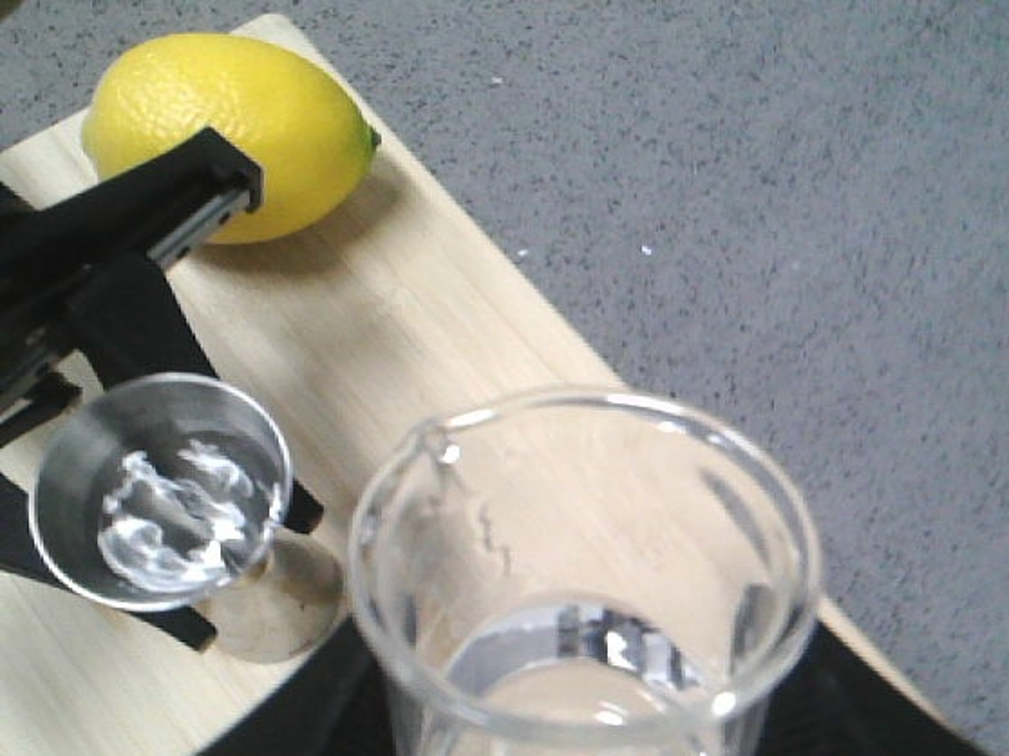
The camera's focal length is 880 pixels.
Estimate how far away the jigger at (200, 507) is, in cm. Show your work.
Real size ~ 4.4 cm
Edge pixels: (160, 610), (246, 395)
Apparent size = sqrt((246 - 160)**2 + (610 - 395)**2) = 232 px
Depth = focal length * real size / apparent size = 880 * 4.4 / 232 = 16.7 cm
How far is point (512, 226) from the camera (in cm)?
35.0
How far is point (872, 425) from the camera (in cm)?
33.7
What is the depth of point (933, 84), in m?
0.403
